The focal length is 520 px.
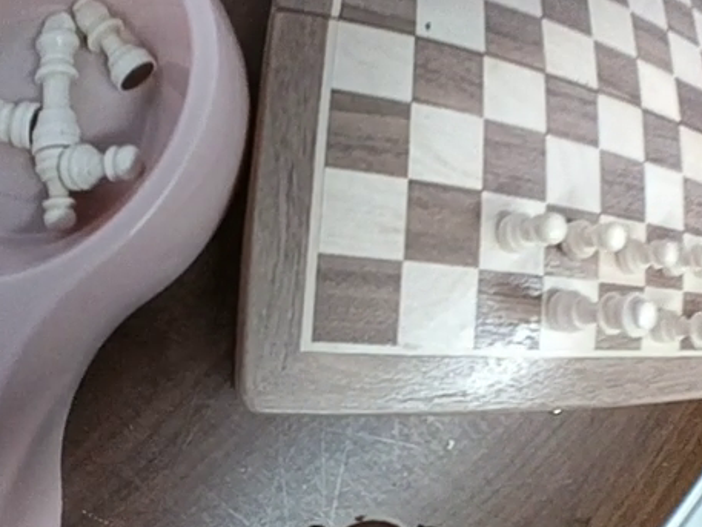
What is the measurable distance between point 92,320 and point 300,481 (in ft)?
0.331

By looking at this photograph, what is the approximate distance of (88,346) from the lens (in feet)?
0.530

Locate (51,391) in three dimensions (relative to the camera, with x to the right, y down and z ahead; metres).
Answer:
(-0.099, 0.041, 0.147)

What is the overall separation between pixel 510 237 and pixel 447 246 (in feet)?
0.090

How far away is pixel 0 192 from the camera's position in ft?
0.519

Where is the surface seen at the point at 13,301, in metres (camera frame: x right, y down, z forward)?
(-0.094, 0.010, 0.123)

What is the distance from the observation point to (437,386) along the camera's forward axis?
0.183 meters

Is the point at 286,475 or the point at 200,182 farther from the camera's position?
the point at 286,475

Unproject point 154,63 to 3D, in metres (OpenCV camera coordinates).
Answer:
(-0.070, -0.071, 0.166)

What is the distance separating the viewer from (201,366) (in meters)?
0.185

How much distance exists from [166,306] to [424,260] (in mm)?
96

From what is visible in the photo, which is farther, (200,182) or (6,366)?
(200,182)

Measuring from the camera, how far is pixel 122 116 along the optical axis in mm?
171

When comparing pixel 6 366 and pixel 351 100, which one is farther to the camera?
pixel 351 100

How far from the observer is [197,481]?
181 mm

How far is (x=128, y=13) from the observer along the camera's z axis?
0.163 meters

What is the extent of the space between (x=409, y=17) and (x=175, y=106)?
0.324 feet

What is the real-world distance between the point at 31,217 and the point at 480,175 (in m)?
0.167

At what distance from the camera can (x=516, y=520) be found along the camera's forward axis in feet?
0.710

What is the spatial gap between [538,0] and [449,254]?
0.130 meters

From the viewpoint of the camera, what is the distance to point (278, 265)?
170mm

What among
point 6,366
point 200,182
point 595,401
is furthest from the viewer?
point 595,401

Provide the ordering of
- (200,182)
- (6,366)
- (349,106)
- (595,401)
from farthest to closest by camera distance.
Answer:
(595,401) > (349,106) > (200,182) > (6,366)
